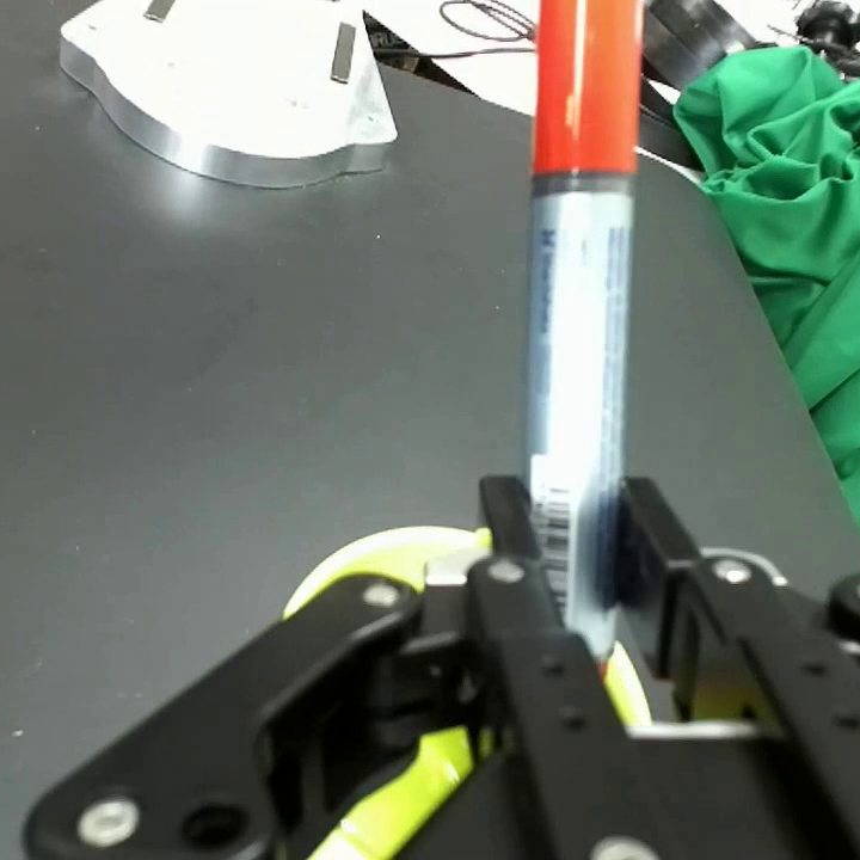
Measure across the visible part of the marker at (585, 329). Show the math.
True size ≈ 1.7 cm
Opposite edges: (529, 328), (626, 331)
Apparent size = √((626 - 529)² + (331 - 328)²) = 97 px
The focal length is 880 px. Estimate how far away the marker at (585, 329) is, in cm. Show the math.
Distance = focal length × true size / apparent size = 880 × 1.7 / 97 = 15.4 cm
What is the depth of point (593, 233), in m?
0.15
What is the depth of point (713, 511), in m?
0.41
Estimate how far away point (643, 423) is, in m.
0.44
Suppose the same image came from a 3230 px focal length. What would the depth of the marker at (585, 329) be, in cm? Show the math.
Distance = focal length × true size / apparent size = 3230 × 1.7 / 97 = 56.6 cm
